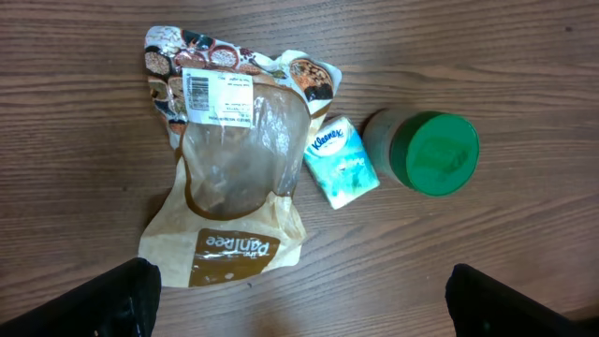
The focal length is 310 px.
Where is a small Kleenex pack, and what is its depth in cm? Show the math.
Position in the image: (335, 155)
Edge pixels: (321, 128), (359, 196)
Span in the image = √((359 − 321)² + (196 − 128)²) = 78 px
Real span ≈ 7.4 cm
Depth = focal length × real span ÷ span in the image = 310 × 7.4 ÷ 78 = 29.4 cm
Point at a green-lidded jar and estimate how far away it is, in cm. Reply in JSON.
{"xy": [423, 148], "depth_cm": 23.0}
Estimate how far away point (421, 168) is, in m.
0.233
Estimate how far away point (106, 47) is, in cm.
23.9
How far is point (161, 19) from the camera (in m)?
0.243
